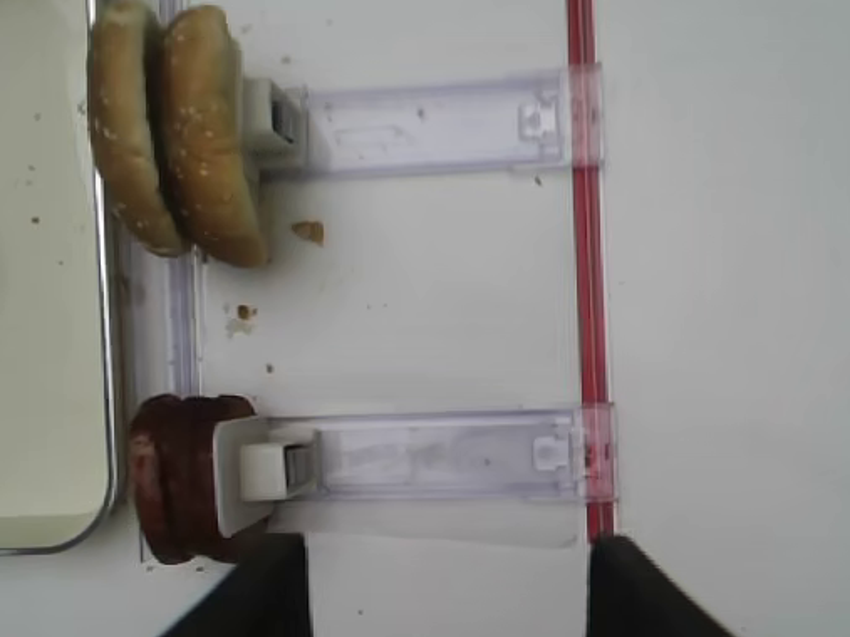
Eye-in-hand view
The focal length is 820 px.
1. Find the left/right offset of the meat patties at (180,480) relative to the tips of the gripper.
My estimate is 3.5 inches left.
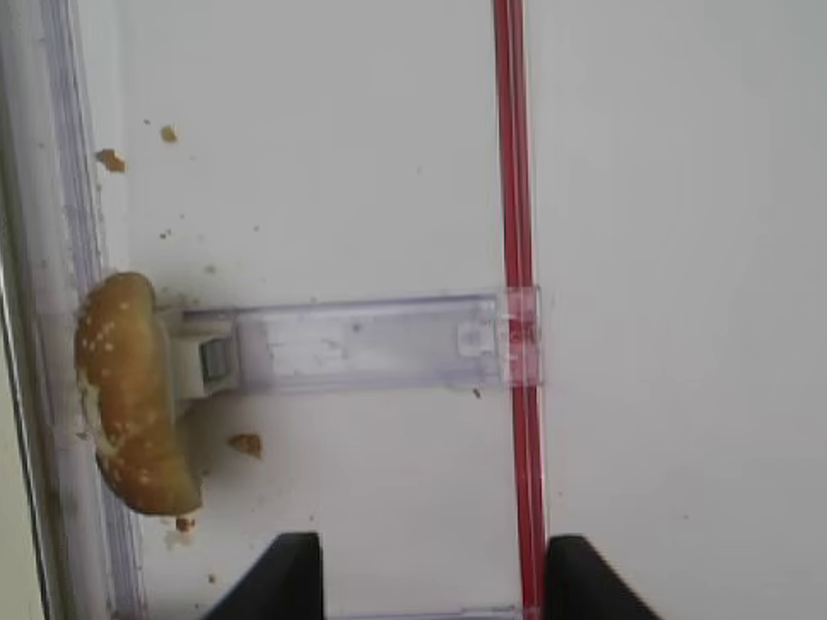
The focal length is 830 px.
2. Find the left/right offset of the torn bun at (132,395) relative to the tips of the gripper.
My estimate is 3.5 inches left.
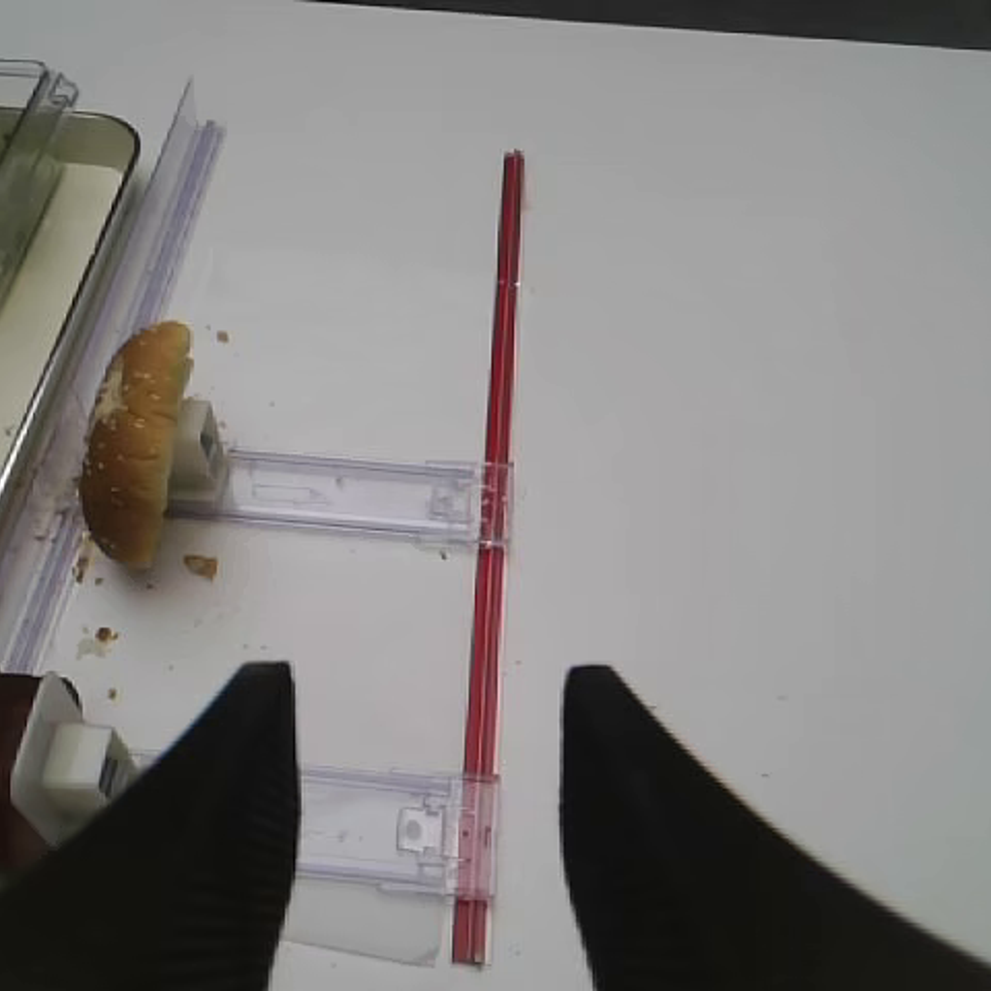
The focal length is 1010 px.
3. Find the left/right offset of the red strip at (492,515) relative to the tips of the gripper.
My estimate is 1.0 inches right.
